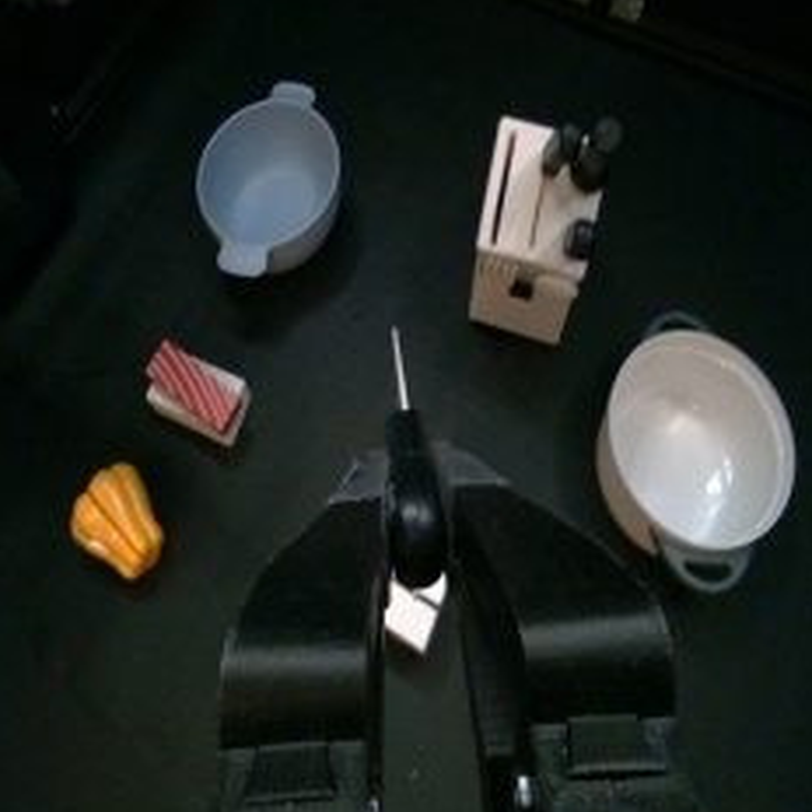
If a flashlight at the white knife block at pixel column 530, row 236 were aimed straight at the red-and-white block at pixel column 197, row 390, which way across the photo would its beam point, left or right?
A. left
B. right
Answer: A.
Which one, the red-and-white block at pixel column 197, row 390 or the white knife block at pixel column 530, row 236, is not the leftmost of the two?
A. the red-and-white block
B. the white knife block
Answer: B.
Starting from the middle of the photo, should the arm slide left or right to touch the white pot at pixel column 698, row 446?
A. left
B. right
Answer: B.
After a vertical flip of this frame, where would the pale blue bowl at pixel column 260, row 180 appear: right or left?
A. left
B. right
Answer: A.
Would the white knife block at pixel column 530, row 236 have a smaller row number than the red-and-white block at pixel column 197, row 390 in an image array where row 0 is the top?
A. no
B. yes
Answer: B.
